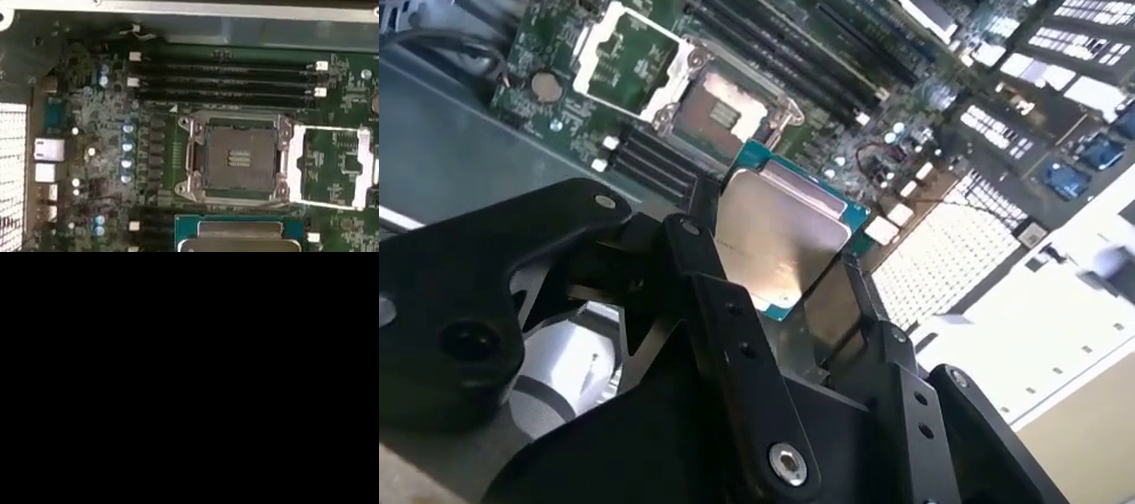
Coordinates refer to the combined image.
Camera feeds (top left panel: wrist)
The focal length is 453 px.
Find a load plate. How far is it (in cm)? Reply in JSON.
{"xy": [336, 170], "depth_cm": 37.0}
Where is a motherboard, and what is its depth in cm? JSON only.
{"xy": [352, 233], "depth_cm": 37.2}
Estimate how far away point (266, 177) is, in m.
0.369
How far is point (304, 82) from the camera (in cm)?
36.4
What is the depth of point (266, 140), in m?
0.368
